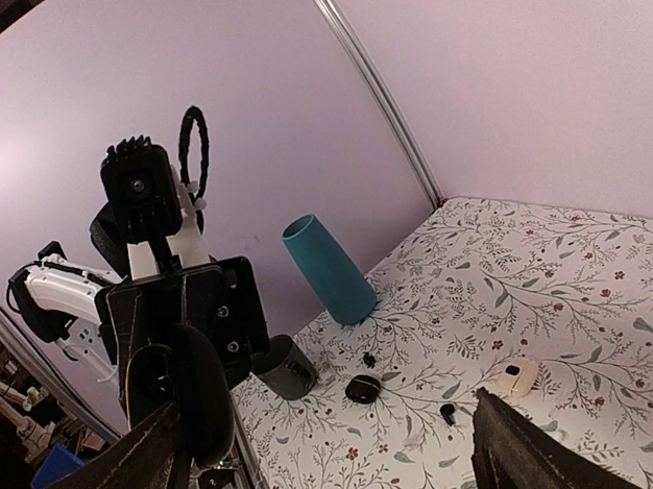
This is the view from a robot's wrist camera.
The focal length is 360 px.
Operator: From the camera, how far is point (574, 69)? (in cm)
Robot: Maybe 39.5cm.
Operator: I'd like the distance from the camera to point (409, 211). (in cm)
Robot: I'd estimate 90.7cm.
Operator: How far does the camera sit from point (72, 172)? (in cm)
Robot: Approximately 57.4cm.
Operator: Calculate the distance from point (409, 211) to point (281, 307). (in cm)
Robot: I'd say 40.7cm.
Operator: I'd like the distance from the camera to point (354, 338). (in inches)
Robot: About 25.1in from the camera.
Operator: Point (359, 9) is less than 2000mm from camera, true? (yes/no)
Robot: yes
